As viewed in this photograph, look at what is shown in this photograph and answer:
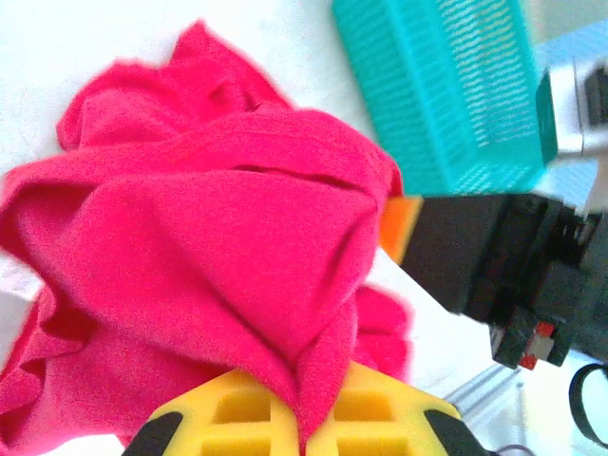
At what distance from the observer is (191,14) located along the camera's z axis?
1.126 feet

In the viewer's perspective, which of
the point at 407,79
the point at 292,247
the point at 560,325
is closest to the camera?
the point at 292,247

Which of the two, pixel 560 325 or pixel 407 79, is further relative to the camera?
pixel 407 79

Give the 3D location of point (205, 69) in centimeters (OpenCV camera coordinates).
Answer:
(-7.9, -13.6, 31.7)

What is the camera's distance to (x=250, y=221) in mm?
88

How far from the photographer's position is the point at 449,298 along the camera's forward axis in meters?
0.168

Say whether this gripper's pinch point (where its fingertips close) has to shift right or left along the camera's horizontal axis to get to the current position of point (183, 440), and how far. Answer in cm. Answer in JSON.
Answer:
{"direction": "left", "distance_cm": 1.8}

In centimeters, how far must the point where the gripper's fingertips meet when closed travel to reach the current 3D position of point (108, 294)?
5.6

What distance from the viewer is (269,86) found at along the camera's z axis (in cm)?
36.5

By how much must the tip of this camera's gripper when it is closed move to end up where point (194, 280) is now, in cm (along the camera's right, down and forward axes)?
(-2.7, -2.2, 0.1)

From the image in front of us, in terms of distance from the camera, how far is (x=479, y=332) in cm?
62.4

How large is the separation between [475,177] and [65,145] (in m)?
0.515

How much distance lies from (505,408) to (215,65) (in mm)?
743

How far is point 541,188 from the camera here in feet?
2.056

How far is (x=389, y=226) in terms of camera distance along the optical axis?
0.601ft

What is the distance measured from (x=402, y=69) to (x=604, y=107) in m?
0.247

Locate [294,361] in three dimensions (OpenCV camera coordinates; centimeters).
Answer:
(-0.1, 2.8, 8.0)

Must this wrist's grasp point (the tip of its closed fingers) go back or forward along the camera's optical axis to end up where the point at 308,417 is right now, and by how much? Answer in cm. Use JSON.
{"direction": "back", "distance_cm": 3.2}

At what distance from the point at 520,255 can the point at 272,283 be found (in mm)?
127

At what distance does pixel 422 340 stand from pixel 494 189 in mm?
235

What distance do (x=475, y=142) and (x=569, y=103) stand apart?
1.557ft

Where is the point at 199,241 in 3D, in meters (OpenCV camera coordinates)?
(-0.024, 0.003, 0.089)

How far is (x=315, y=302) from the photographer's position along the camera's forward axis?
82 millimetres

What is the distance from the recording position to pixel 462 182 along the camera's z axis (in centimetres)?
54.8

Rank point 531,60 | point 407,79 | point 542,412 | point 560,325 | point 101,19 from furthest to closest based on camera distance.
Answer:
point 542,412 → point 531,60 → point 407,79 → point 101,19 → point 560,325

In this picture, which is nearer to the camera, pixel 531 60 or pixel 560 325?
pixel 560 325
